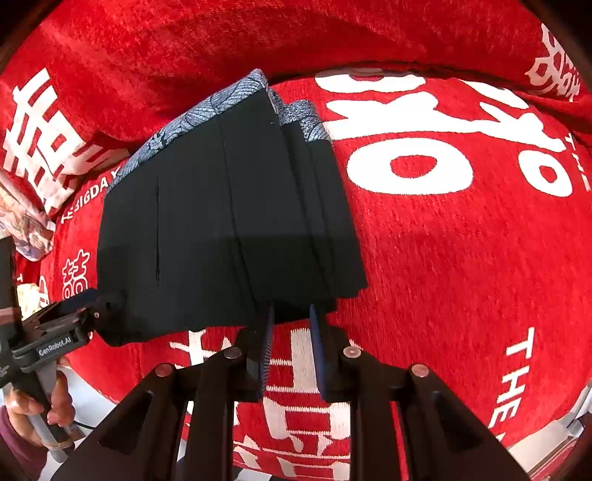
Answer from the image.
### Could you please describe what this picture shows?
A folded black garment with a patterned grey band lies on a red surface with white lettering, with dark gripper jaws in the foreground and a hand holding a similar device at the left.

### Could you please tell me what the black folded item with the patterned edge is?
A folded piece of clothing

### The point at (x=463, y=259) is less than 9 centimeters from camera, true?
No

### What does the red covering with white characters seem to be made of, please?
Soft, plush fabric

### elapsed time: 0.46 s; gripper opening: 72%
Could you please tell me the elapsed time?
0.46 s

